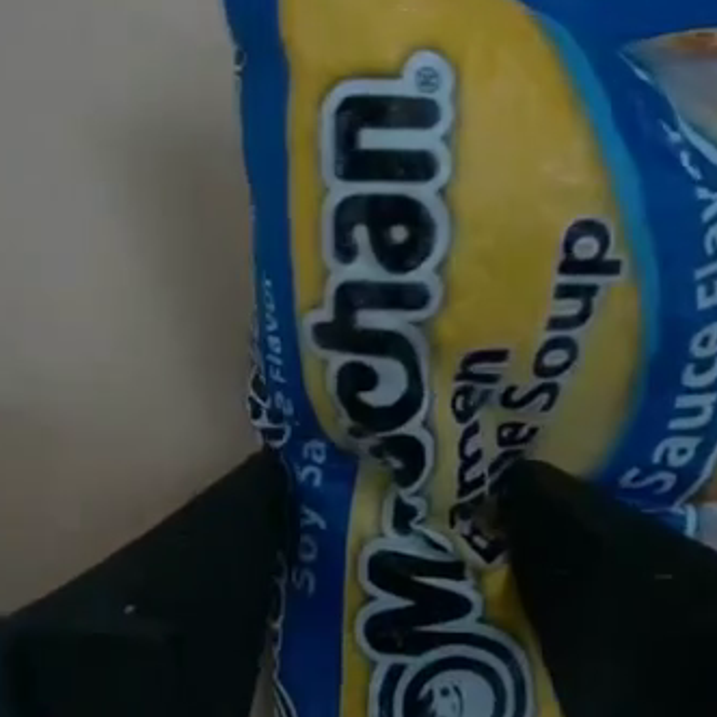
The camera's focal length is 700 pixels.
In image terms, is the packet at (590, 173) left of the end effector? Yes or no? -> no
